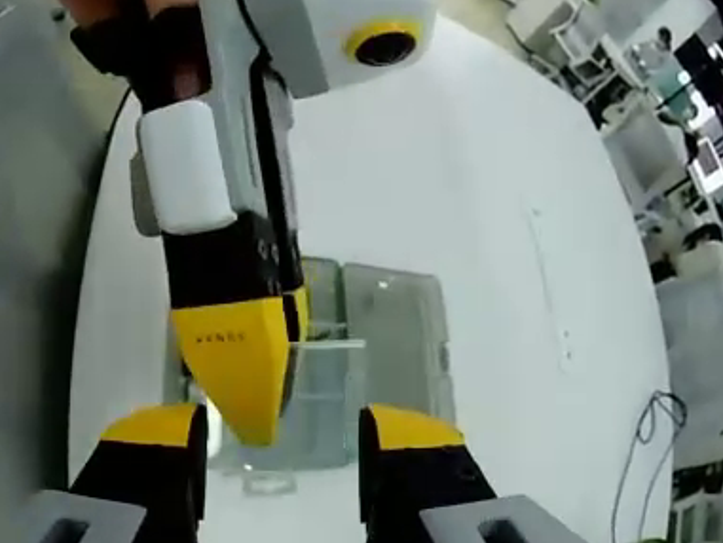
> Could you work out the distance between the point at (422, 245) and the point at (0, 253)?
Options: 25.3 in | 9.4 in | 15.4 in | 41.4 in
15.4 in
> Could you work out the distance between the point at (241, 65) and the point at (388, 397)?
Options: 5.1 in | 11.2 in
11.2 in
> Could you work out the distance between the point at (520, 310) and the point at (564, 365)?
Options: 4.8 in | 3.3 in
4.8 in
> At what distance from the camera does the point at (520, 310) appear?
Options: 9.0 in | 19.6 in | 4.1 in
19.6 in
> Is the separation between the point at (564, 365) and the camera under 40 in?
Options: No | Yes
Yes
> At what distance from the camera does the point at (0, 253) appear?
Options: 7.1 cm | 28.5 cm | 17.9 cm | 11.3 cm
17.9 cm
